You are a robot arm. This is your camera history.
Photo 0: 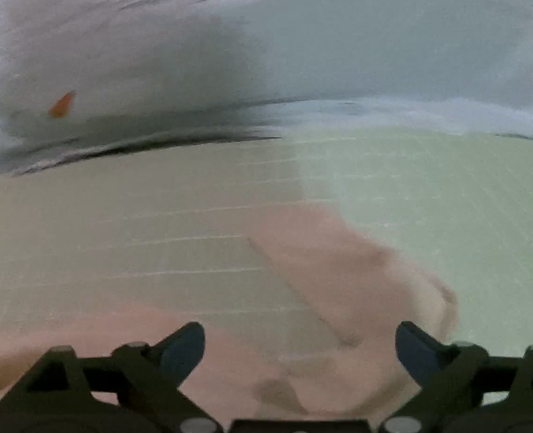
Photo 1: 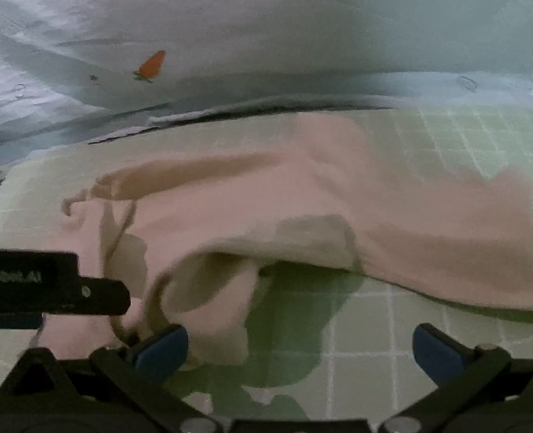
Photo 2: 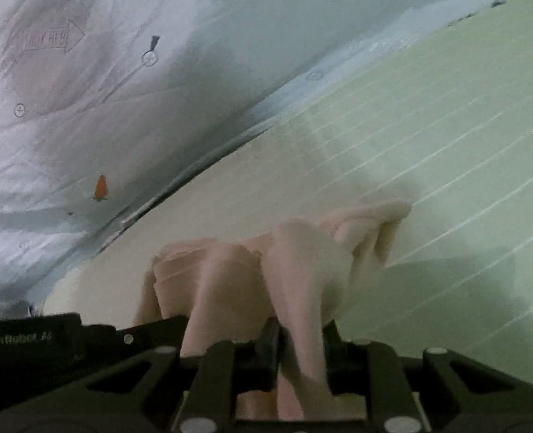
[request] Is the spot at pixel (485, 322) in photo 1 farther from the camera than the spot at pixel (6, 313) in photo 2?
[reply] no
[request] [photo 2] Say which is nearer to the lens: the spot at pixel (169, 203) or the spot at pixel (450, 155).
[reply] spot at pixel (450, 155)
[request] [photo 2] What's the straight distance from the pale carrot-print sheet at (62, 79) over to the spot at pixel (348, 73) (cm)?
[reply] 49.3
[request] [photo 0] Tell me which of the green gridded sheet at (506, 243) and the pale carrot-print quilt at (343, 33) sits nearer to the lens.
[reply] green gridded sheet
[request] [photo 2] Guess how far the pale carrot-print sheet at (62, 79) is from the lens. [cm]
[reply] 50.6
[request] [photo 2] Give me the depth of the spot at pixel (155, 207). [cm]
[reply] 60.8
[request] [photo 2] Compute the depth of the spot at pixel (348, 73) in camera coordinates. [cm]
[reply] 52.5
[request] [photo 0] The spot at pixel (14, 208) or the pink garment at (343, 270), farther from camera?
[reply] spot at pixel (14, 208)
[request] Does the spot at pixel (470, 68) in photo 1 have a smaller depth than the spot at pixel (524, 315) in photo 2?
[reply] no
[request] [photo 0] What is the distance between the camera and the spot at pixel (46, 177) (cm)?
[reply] 49.3
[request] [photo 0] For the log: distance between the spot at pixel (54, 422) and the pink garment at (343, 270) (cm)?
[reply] 27.5
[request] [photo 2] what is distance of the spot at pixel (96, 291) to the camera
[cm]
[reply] 51.4
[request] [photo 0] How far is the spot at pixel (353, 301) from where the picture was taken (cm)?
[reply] 27.5
